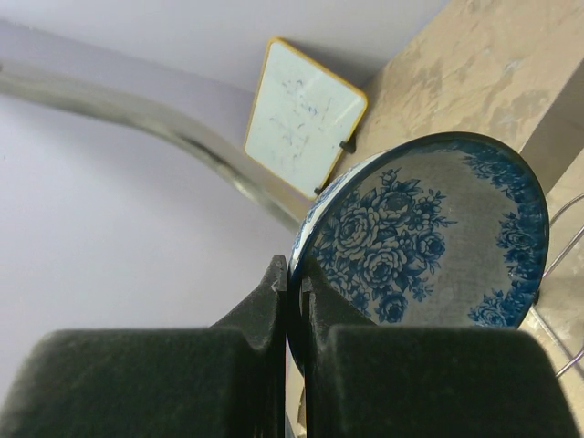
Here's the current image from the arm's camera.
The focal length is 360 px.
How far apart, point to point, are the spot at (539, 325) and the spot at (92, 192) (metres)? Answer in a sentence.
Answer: They're about 0.841 m apart.
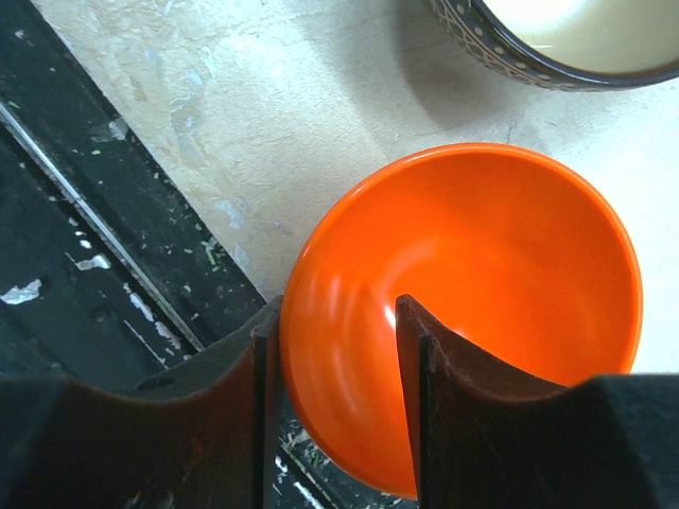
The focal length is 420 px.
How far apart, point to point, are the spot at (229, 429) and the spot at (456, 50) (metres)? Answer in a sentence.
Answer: They're about 0.155 m apart.
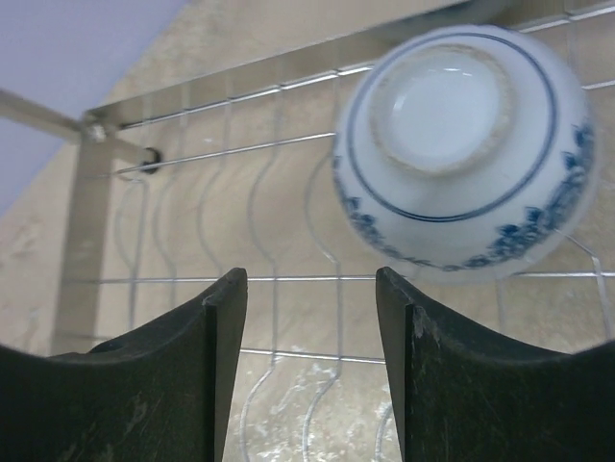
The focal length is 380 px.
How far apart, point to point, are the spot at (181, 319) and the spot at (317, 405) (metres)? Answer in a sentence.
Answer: They're about 0.173 m apart.
